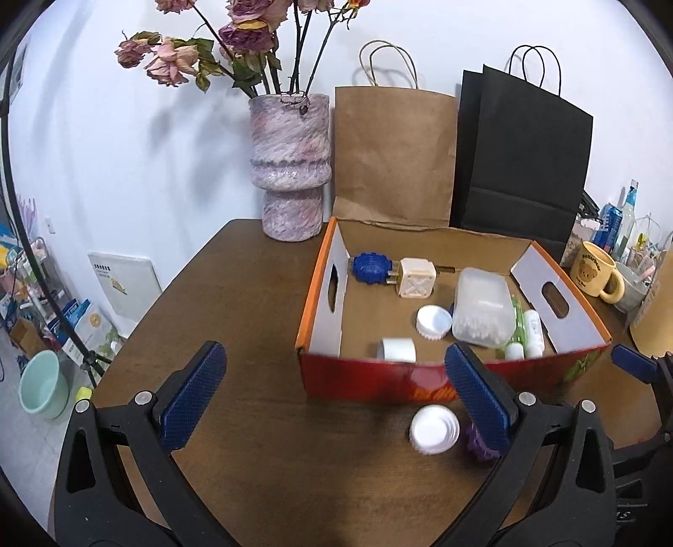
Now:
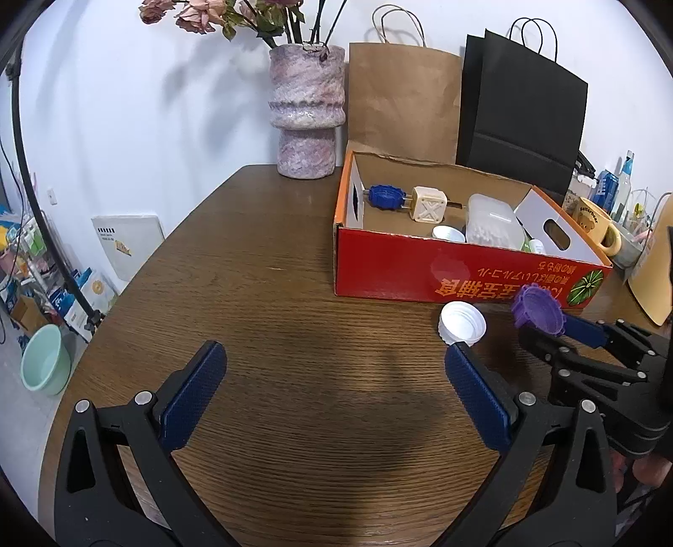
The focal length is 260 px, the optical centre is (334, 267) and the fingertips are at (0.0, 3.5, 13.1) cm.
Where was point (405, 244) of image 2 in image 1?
[371, 368]
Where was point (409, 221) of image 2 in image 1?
[395, 297]
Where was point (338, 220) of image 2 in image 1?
[300, 341]
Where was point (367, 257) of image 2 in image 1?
[331, 376]
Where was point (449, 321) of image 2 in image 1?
[420, 433]
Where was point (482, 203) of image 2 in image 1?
[472, 282]
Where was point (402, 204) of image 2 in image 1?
[388, 279]
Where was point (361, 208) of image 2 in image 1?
[343, 286]
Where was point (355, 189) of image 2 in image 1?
[335, 267]
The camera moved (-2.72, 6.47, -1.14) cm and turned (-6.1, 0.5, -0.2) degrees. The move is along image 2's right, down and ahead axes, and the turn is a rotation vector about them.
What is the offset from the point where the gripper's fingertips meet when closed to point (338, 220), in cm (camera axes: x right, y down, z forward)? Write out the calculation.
In image 1: (300, 341)
Lens distortion: small
With the camera's turn undone = (300, 341) rotated by (6.1, -0.5, 0.2) degrees = (298, 312)
Shift in y = 312 - 220 = 92 px
Pixels from centre = 312 - 267 = 45 px
Depth = (focal length * move down - pixels from centre * move ahead) / shift = (260 * 6.47 - 45 * (-1.14)) / 92 = (1682.2 - (-51.3)) / 92 = 1733.5 / 92 = 18.8 cm
Right of the camera = (x - centre x) * depth / focal length = (338 - 334) * 18.8 / 260 = 0.3 cm
Down from the camera = (y - centre y) * depth / focal length = (220 - 267) * 18.8 / 260 = -3.4 cm
Offset = (right, down, depth) - fingertips = (0.3, -3.4, 18.8) - (0.0, 3.5, 13.1) = (0.3, -6.9, 5.7) cm
Between the fingers? no
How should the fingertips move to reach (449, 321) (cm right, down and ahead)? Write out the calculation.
In image 1: (420, 433)
Lens distortion: too large to triangulate
Depth by eye ≈ 18.5 cm
Right of the camera ≈ 9.0 cm
Down from the camera ≈ 4.3 cm
Offset = (right, down, depth) - fingertips = (9.0, 4.3, 18.5) - (0.0, 3.5, 13.1) = (9.0, 0.8, 5.4) cm
Between the fingers? no
